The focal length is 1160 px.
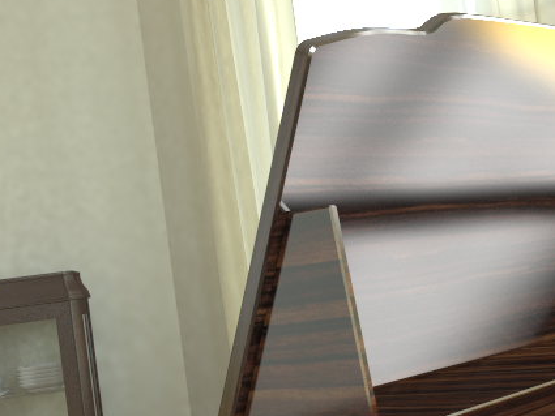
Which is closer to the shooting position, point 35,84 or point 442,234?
point 442,234

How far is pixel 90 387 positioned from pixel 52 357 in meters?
0.18

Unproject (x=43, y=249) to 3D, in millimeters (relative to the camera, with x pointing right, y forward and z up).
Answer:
(-947, 4647, -169)

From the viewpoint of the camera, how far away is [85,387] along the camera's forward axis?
161 inches

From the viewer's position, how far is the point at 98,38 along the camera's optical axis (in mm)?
4730

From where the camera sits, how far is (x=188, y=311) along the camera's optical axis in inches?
183

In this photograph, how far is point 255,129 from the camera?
13.4 feet

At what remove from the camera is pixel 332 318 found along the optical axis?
720 mm

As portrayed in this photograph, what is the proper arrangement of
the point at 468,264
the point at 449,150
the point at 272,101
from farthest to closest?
the point at 272,101 > the point at 468,264 > the point at 449,150

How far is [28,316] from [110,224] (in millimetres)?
707

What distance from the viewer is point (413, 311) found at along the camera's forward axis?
90 cm

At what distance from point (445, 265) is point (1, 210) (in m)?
3.92

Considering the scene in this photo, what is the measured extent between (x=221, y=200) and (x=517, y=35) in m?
3.36

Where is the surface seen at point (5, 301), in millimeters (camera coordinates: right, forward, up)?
(-969, 4080, -335)

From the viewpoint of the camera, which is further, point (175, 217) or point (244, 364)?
point (175, 217)

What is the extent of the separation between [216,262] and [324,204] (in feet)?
12.4

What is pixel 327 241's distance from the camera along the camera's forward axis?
2.36 feet

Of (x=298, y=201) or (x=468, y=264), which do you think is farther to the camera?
(x=468, y=264)

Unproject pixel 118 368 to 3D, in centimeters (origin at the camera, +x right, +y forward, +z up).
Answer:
(-65, 464, -65)

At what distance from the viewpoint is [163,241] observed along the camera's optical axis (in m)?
4.70

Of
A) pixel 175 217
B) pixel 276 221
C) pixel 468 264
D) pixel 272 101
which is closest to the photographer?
pixel 276 221

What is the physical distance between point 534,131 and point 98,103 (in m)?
3.88

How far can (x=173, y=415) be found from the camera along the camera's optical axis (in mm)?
4651
